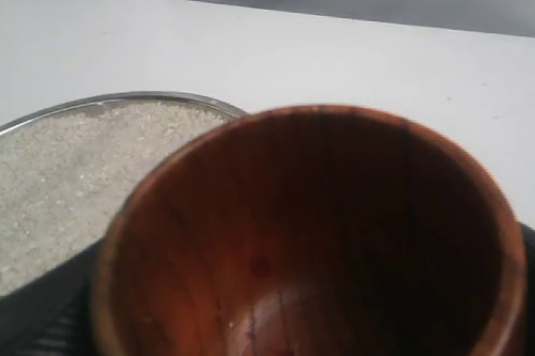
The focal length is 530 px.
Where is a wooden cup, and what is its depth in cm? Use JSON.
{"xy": [316, 261], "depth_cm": 12.9}
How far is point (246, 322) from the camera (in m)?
0.12
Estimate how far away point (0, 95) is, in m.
0.46
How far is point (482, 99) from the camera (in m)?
0.42
